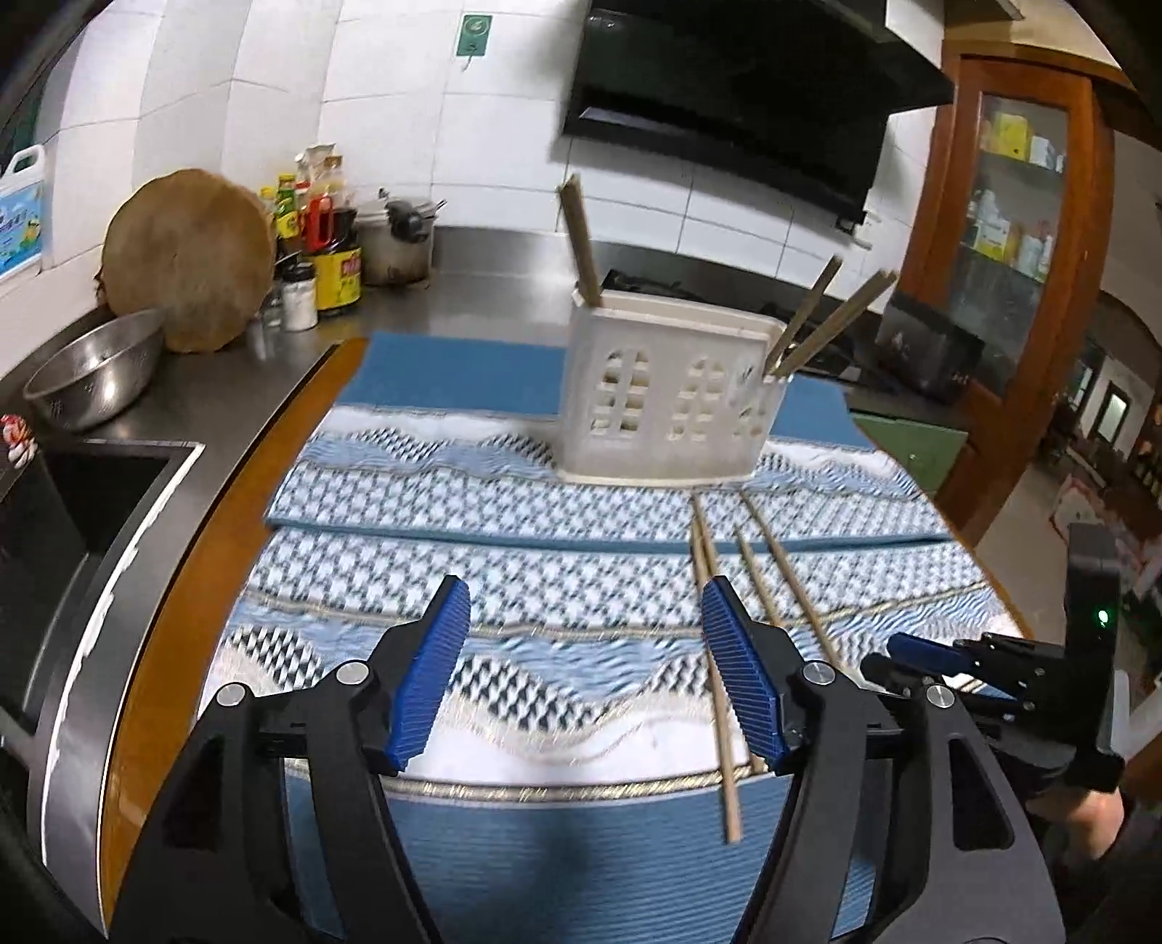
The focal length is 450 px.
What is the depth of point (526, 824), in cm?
15.7
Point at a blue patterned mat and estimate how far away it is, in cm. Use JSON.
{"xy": [509, 509], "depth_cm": 32.4}
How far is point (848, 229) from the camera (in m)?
1.067
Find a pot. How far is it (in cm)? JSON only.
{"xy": [396, 244], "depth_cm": 77.0}
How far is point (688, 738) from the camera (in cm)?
20.5
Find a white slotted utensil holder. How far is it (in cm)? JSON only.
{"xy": [669, 393], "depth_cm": 33.0}
